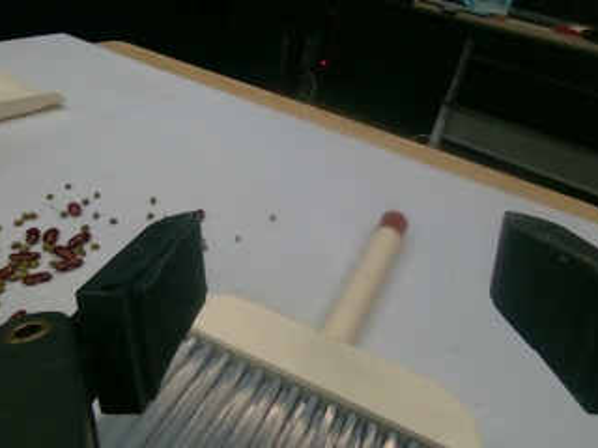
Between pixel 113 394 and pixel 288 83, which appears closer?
pixel 113 394

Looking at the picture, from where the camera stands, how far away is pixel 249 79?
5.256 feet

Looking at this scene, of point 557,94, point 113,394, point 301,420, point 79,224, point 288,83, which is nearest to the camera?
point 113,394

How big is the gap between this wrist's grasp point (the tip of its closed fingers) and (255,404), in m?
0.112

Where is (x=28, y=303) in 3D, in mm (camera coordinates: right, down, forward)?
(-150, 44, 232)

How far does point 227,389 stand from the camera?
0.191 m

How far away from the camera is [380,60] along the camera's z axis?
174.8 cm

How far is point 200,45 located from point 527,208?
1.372 metres

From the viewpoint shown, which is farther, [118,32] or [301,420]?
[118,32]

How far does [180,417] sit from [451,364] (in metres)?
0.153

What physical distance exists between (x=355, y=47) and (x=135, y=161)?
1658 mm

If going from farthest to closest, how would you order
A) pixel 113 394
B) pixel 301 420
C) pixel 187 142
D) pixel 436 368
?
1. pixel 187 142
2. pixel 436 368
3. pixel 301 420
4. pixel 113 394

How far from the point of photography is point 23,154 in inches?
13.96

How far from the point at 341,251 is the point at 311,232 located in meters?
0.029

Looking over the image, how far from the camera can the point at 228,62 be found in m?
1.469

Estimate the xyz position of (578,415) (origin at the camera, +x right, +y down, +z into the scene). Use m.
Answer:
(0.157, 0.107, 0.219)

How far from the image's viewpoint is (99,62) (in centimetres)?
56.0

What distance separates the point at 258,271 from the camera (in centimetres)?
27.7

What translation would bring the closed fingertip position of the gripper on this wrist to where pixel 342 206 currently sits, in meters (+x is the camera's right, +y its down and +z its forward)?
(0.025, -0.022, 0.245)

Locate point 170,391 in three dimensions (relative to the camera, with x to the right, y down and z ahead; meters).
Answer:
(-0.059, 0.077, 0.189)

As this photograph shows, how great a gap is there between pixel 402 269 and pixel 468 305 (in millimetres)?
51

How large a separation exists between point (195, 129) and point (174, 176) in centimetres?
9.9

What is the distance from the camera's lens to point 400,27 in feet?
5.357

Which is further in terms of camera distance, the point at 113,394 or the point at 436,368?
the point at 436,368

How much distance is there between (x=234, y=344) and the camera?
0.666 feet

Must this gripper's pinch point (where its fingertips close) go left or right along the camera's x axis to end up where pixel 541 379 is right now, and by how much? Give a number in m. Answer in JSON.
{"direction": "right", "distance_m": 0.131}

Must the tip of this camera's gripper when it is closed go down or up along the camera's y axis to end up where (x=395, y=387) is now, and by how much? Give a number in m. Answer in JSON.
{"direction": "down", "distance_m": 0.072}
